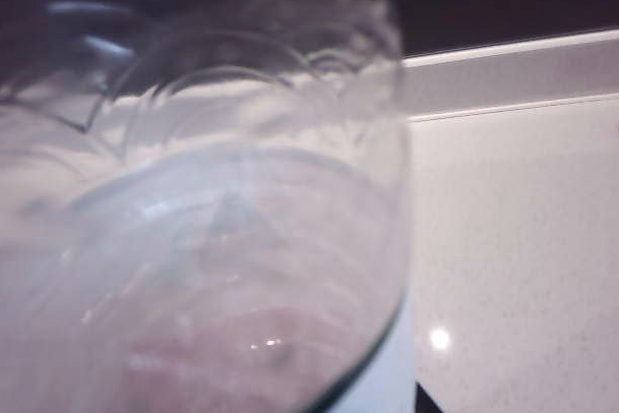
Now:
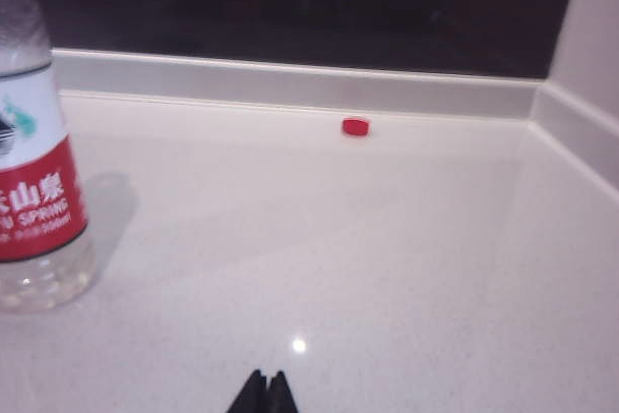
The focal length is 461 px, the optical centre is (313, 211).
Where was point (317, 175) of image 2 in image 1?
out of view
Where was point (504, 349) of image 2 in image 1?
out of view
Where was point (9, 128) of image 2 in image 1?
out of view
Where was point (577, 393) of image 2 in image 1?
out of view
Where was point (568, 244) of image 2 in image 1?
out of view
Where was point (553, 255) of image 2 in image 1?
out of view
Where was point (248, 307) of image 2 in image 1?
out of view
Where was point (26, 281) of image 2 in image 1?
out of view
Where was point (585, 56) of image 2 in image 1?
out of view
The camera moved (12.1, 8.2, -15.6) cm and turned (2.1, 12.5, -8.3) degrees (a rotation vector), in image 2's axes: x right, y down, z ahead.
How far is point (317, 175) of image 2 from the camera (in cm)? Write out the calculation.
Match in image 1: out of view, so can't triangulate
Depth ≈ 45.0 cm
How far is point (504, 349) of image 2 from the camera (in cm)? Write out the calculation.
Match in image 1: out of view, so can't triangulate
Depth ≈ 25.9 cm
